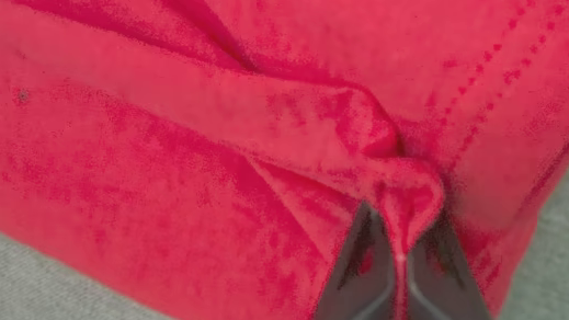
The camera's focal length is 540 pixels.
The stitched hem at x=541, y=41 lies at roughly 0.097 m from the camera.
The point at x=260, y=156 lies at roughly 0.119 m from the camera.
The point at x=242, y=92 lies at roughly 0.119 m from the camera.
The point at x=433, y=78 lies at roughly 0.105 m from the camera.
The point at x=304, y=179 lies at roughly 0.116 m from the camera.
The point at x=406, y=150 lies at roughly 0.108 m from the camera.
